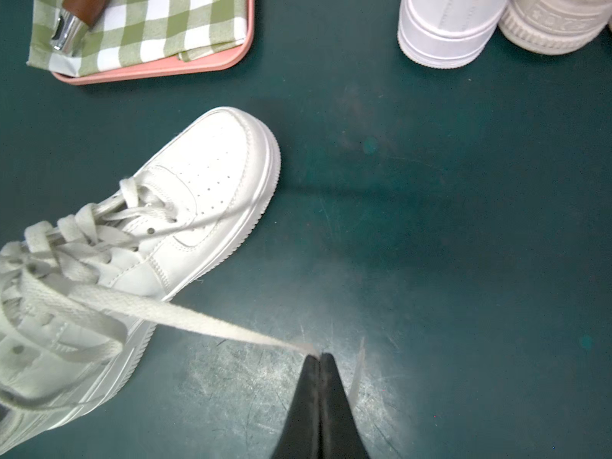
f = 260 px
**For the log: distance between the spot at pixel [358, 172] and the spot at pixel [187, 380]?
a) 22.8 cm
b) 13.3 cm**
a

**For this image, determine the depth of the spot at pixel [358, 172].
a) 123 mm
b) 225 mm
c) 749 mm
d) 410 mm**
b

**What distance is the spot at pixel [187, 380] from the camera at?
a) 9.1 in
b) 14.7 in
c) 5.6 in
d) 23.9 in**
a

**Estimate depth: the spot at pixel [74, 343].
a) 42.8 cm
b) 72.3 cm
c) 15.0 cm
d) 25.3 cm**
c

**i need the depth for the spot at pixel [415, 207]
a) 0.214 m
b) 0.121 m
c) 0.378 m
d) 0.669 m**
a

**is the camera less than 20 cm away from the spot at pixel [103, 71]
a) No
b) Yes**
a

